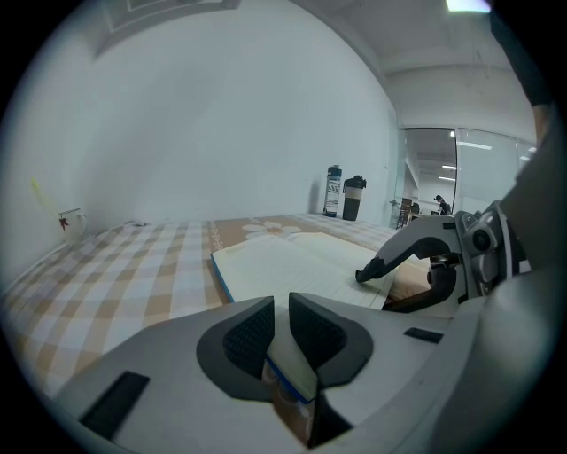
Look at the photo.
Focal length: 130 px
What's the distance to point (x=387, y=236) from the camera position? 0.400 metres
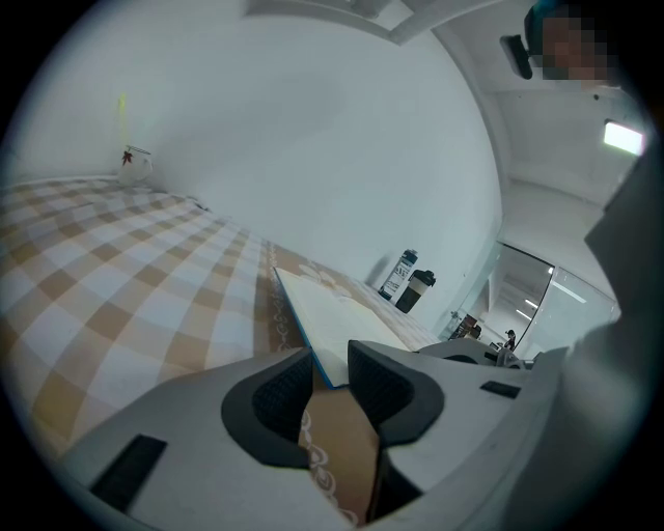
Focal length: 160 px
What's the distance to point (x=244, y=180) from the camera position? 0.401 metres
